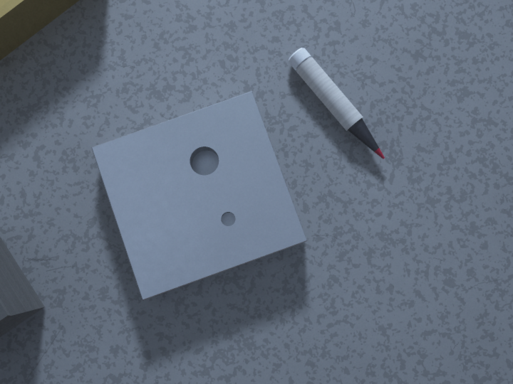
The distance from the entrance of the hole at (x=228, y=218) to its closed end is 0.006 m.
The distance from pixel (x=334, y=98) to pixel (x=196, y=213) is 0.115 m.
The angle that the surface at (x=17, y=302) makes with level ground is 90°.
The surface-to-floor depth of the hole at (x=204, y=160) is 0.014 m.
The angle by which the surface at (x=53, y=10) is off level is 90°.
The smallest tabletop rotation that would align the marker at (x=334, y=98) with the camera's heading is 38°.
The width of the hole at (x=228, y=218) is 0.009 m.
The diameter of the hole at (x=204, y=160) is 0.018 m.
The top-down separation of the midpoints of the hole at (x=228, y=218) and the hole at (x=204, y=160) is 0.039 m.
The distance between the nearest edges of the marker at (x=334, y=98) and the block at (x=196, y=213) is 0.033 m.
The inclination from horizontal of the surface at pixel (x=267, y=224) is 0°.
